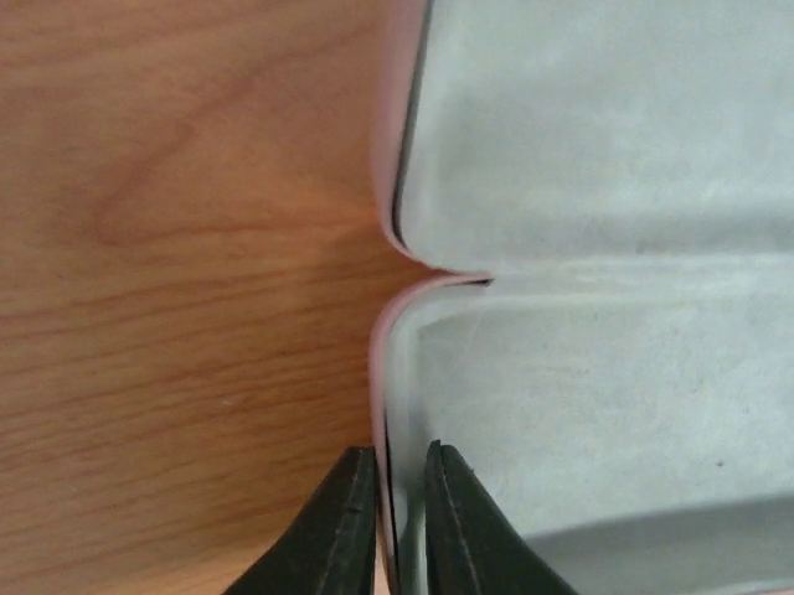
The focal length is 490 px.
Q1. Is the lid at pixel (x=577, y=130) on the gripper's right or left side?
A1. right

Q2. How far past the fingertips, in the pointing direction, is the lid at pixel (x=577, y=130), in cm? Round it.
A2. 4

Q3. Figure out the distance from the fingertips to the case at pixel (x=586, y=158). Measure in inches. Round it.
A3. 3

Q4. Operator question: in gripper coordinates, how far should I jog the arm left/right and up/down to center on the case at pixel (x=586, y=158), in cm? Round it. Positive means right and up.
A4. [4, 6]

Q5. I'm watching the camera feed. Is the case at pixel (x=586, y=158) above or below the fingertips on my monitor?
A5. above

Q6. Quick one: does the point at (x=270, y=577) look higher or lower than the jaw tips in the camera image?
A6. lower

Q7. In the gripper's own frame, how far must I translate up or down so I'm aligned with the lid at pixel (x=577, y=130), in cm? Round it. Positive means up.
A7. 6

